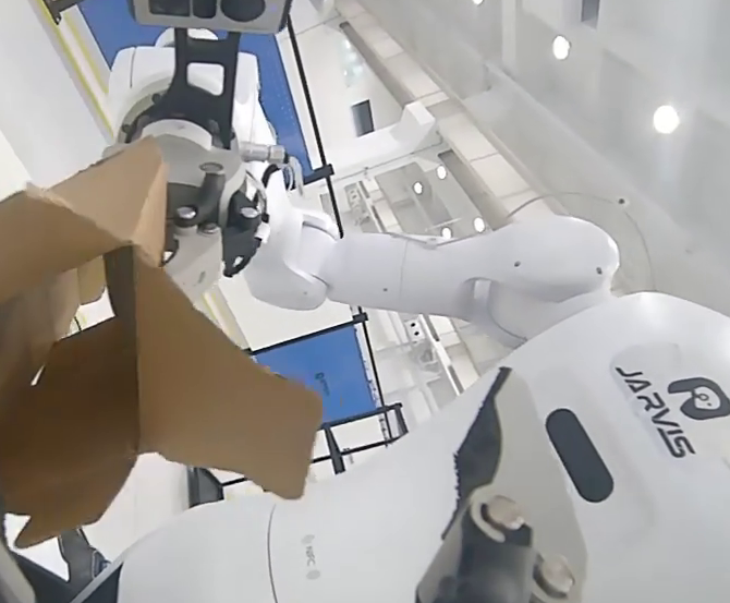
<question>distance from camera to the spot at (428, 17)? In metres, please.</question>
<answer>Roughly 6.427 metres from the viewpoint.</answer>
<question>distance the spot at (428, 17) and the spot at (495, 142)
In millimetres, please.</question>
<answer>Close to 1683 millimetres.</answer>
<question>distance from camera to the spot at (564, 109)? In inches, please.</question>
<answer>Estimated at 211.7 inches.</answer>
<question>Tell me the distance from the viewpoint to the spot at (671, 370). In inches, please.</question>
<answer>Estimated at 15.5 inches.</answer>
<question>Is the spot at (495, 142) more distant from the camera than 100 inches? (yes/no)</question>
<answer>Yes</answer>
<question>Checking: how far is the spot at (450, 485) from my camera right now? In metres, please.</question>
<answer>Roughly 0.436 metres.</answer>
